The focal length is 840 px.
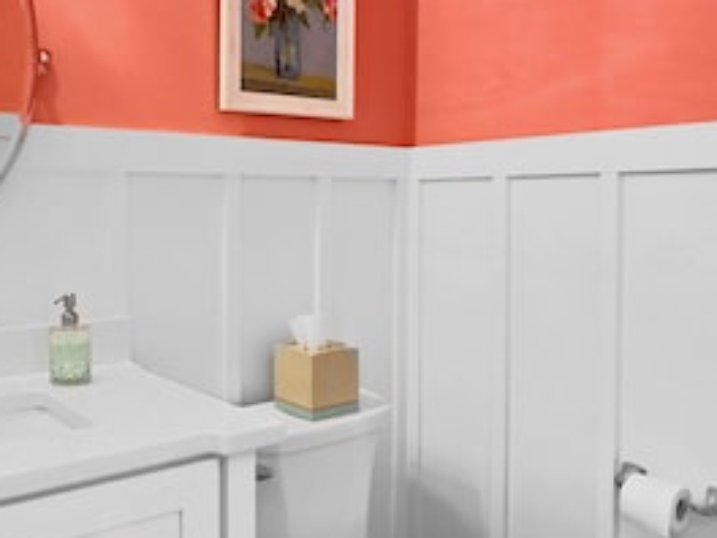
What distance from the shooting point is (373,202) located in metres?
2.22

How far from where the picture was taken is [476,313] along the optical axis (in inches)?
83.2

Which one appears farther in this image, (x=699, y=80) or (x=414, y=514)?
(x=414, y=514)

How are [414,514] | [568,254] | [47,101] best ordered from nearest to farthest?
[47,101], [568,254], [414,514]

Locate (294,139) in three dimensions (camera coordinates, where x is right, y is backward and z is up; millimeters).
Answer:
(-162, -2045, 307)

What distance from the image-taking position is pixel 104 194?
1.70 metres

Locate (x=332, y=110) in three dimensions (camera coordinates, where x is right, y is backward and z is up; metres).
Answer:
(-0.07, -2.10, 0.39)

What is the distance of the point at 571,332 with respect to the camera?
1915 mm

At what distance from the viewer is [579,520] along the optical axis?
1.90 m

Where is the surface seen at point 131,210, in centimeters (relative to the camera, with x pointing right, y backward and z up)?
(-48, -174, 12)

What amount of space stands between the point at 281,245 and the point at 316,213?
14 cm

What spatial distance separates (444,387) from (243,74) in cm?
93

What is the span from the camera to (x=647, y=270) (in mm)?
1778

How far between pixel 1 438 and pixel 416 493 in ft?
3.99

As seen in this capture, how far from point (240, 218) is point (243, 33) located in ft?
1.37

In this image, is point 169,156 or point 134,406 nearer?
point 134,406

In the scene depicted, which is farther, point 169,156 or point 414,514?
point 414,514

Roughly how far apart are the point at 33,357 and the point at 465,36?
130 cm

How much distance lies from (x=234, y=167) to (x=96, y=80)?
0.36 metres

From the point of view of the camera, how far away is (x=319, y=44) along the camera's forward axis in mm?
2074

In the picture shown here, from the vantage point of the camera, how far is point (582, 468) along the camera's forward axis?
6.22 feet

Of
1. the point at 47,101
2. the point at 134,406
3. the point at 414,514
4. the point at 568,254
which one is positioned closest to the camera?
the point at 134,406

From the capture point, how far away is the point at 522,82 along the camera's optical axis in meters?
2.02
